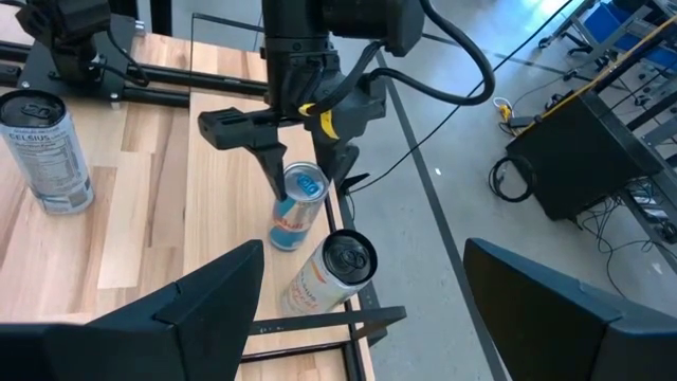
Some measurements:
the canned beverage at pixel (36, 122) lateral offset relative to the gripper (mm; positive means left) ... +295
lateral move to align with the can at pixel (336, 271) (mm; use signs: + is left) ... +10
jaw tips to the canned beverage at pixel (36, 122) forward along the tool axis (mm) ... 229
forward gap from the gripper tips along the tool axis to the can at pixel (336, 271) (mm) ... 163
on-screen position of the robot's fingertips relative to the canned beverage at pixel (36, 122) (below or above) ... below
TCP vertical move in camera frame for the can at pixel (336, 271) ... down
